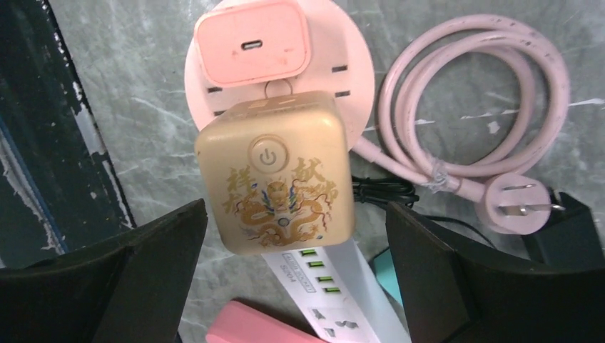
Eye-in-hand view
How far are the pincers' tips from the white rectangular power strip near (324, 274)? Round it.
Approximately 6 cm

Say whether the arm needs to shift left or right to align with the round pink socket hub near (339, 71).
Right

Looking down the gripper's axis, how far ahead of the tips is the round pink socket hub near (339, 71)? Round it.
Approximately 6 cm

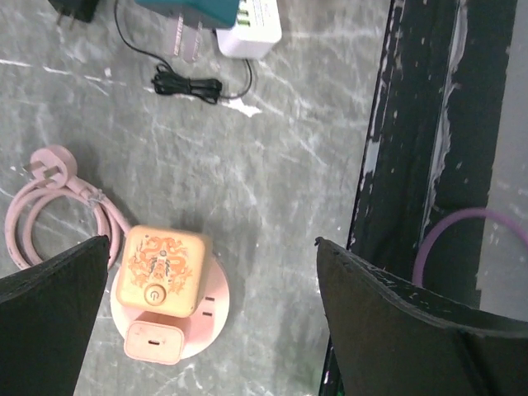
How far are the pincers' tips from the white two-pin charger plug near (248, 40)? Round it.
Approximately 22 cm

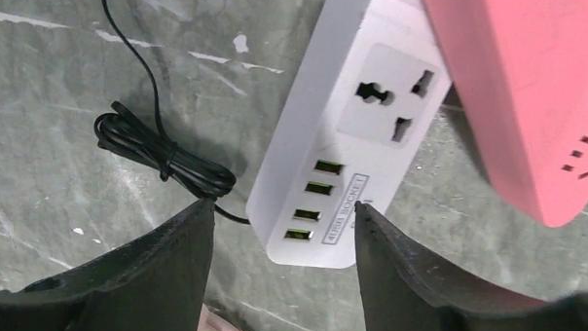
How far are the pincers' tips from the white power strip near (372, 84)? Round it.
Approximately 6 cm

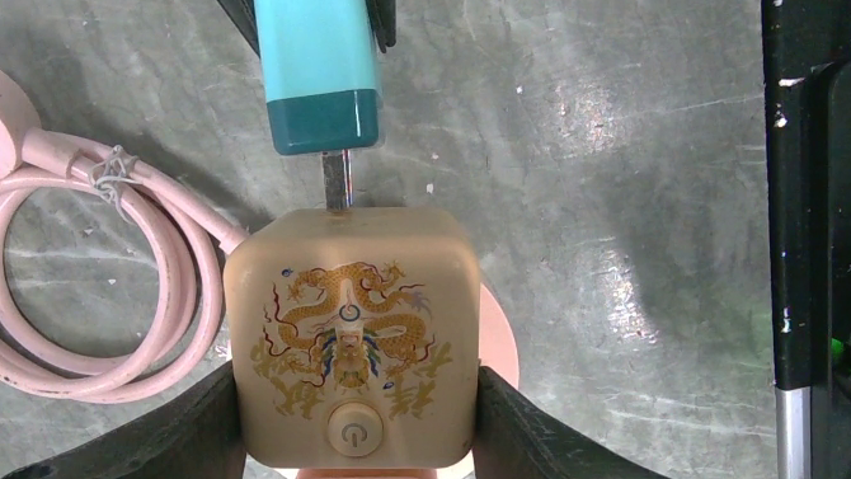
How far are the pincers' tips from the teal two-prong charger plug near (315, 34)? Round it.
Approximately 8 cm

